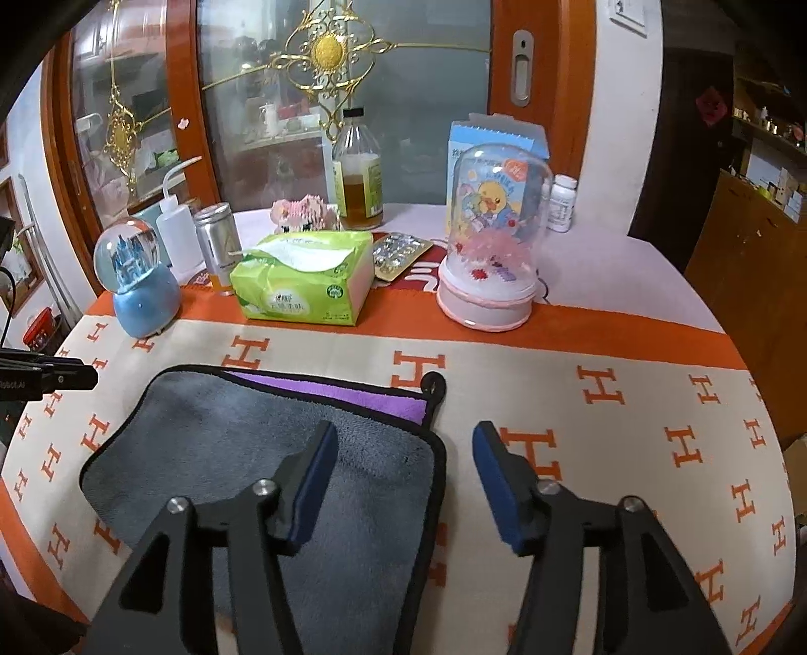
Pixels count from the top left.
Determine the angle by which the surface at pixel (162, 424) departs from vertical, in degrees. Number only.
87
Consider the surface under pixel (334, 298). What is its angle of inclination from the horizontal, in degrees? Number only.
87
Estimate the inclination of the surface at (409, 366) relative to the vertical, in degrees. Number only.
90
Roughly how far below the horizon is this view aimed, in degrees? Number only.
43
